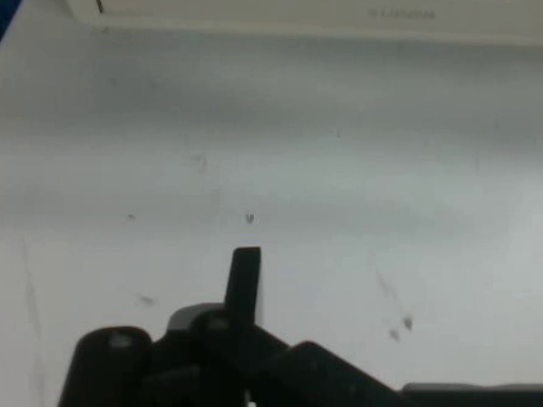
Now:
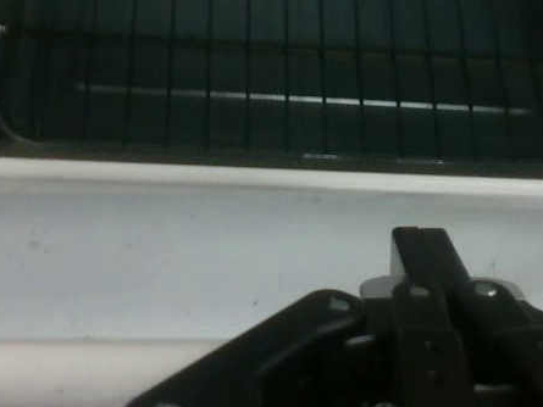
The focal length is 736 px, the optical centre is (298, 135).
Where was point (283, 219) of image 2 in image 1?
[359, 64]
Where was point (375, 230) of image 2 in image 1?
[440, 74]
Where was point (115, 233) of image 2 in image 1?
[215, 72]
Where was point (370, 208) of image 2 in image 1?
[436, 56]
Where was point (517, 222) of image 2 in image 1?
out of view
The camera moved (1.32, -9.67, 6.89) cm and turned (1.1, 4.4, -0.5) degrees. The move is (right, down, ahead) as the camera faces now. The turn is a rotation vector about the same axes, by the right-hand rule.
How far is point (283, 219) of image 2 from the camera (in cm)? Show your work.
Same point in image 1: (359, 64)
Lens distortion: small
Corrected for the turn = (359, 64) rotated by (-1.1, -4.4, 0.5) degrees = (303, 79)
Parallax in y = 79 - 219 = -140 px
Pixels from centre = 79 - 135 = -56 px
Depth = (focal length · move down - pixels from centre · move ahead) / parallax = (736 · (-9.67) - (-56) · 6.89) / (-140) = (-7117.12 - (-385.84)) / (-140) = -6731.28 / (-140) = 48.1 cm
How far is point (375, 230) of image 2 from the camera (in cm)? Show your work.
Same point in image 1: (440, 74)
Lens distortion: small
Corrected for the turn = (440, 74) rotated by (-1.1, -4.4, 0.5) degrees = (382, 90)
Parallax in y = 90 - 230 = -140 px
Pixels from centre = 90 - 135 = -45 px
Depth = (focal length · move down - pixels from centre · move ahead) / parallax = (736 · (-9.67) - (-45) · 6.89) / (-140) = (-7117.12 - (-310.05)) / (-140) = -6807.07 / (-140) = 48.6 cm
